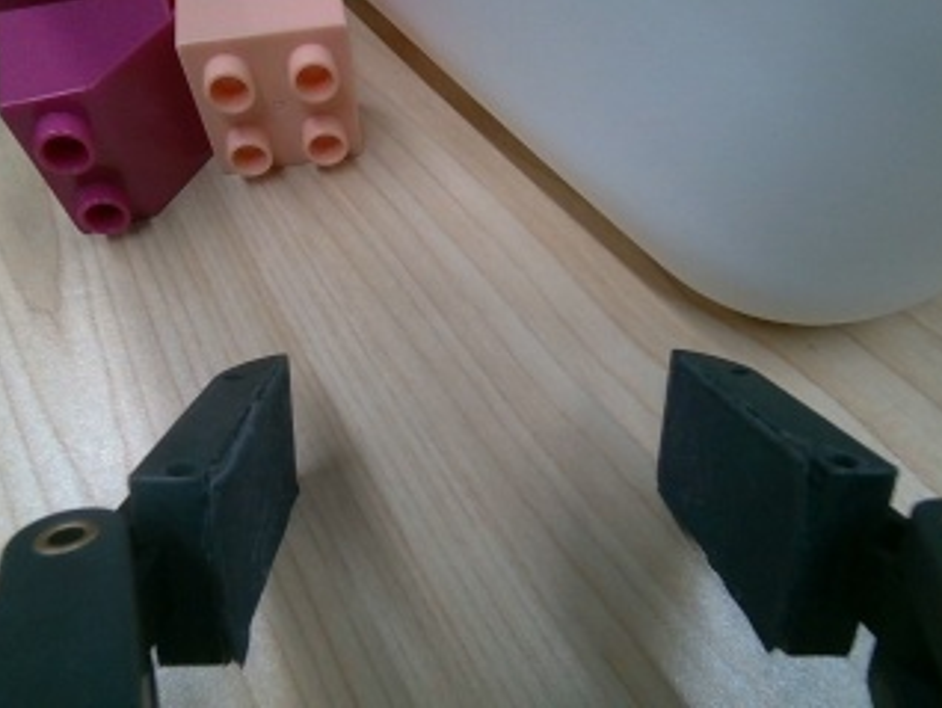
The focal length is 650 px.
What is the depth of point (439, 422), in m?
0.113
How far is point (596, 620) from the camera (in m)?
0.096
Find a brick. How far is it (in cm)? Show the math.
Location: (259, 84)
Edge pixels: (194, 89), (353, 77)
Apparent size = √((353 - 194)² + (89 - 77)²) = 159 px
Actual size ≈ 3.0 cm
Depth = focal length × actual size / apparent size = 650 × 3.0 / 159 = 12.3 cm
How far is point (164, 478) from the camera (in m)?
0.058
